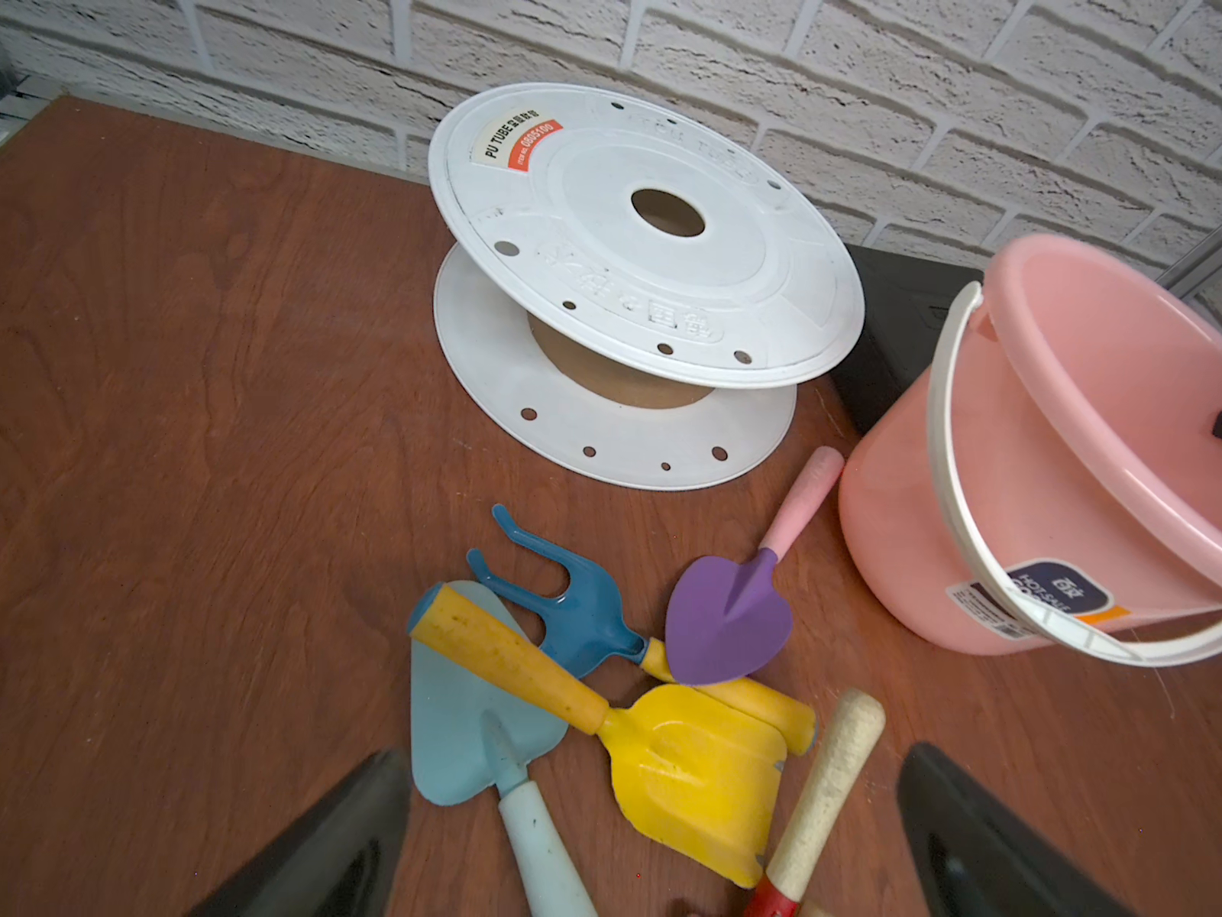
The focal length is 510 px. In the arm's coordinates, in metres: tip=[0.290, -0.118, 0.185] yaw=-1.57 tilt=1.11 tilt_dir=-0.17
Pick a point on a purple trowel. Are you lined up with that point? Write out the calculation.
Purple trowel: at (731, 619)
Where the gripper would land if lowered straight down: (532, 818)
Offset right in the picture ≈ 0.104 m
Offset up in the picture ≈ 0.095 m
Picture right, in the arm's axes = (cos(yaw), sin(yaw)) = (cos(-1.57), sin(-1.57)) = (0.001, -1.000)
Picture up, in the arm's axes = (-sin(yaw), cos(yaw)) = (1.000, 0.001)
Move = offset right * picture right + offset up * picture up = 0.104 * (0.001, -1.000) + 0.095 * (1.000, 0.001) = (0.095, -0.104) m
Goal = tip + move = (0.290, -0.118) + (0.095, -0.104) = (0.385, -0.222) m
Length of the move = sqrt(0.095^2 + (-0.104)^2) = 0.141 m
Lined up (within 0.02 m)? 0.141 >= 0.02, so no
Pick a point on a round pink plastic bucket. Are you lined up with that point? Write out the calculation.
Round pink plastic bucket: at (1052, 507)
Where the gripper would land if lowered straight down: (532, 818)
Offset right in the picture ≈ 0.200 m
Offset up in the picture ≈ 0.108 m
Picture right, in the arm's axes = (cos(yaw), sin(yaw)) = (cos(-1.57), sin(-1.57)) = (0.001, -1.000)
Picture up, in the arm's axes = (-sin(yaw), cos(yaw)) = (1.000, 0.001)
Move = offset right * picture right + offset up * picture up = 0.200 * (0.001, -1.000) + 0.108 * (1.000, 0.001) = (0.108, -0.200) m
Goal = tip + move = (0.290, -0.118) + (0.108, -0.200) = (0.398, -0.318) m
Length of the move = sqrt(0.108^2 + (-0.200)^2) = 0.227 m
Lined up (within 0.02 m)? 0.227 >= 0.02, so no
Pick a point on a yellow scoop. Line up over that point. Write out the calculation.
Yellow scoop: at (695, 756)
Where the gripper would land if lowered straight down: (532, 818)
Offset right in the picture ≈ 0.079 m
Offset up in the picture ≈ 0.027 m
Picture right, in the arm's axes = (cos(yaw), sin(yaw)) = (cos(-1.57), sin(-1.57)) = (0.001, -1.000)
Picture up, in the arm's axes = (-sin(yaw), cos(yaw)) = (1.000, 0.001)
Move = offset right * picture right + offset up * picture up = 0.079 * (0.001, -1.000) + 0.027 * (1.000, 0.001) = (0.027, -0.079) m
Goal = tip + move = (0.290, -0.118) + (0.027, -0.079) = (0.317, -0.197) m
Length of the move = sqrt(0.027^2 + (-0.079)^2) = 0.083 m
Lined up before the move (within 0.02 m)? 0.083 >= 0.02, so no
